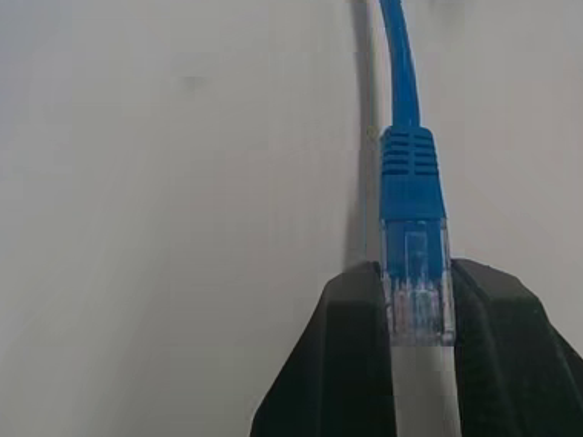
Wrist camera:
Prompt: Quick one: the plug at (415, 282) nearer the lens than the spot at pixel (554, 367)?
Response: no

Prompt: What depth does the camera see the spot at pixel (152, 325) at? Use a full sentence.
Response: The camera is separated from the spot at pixel (152, 325) by 11.7 centimeters.

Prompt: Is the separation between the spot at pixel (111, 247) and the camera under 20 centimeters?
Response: yes

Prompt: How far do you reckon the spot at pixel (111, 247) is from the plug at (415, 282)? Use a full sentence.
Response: A string stretched from the spot at pixel (111, 247) to the plug at (415, 282) would measure 6.4 centimeters.

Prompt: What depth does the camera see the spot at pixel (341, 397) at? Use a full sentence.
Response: The estimated depth of the spot at pixel (341, 397) from the camera is 6.5 centimeters.

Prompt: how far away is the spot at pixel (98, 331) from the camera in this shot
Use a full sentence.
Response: Seen from the camera, the spot at pixel (98, 331) lies at a depth of 11.8 centimeters.

